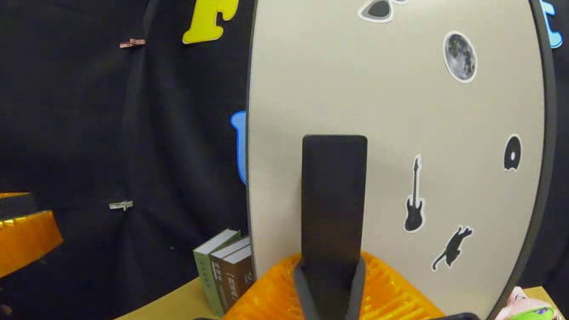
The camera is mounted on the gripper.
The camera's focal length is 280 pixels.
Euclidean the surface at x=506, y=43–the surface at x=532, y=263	39.9 inches
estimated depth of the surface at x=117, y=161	37.9 inches
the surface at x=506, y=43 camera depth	7.1 inches
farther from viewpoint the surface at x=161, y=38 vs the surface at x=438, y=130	The surface at x=161, y=38
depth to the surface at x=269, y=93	5.5 inches
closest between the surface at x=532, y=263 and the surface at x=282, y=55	The surface at x=282, y=55
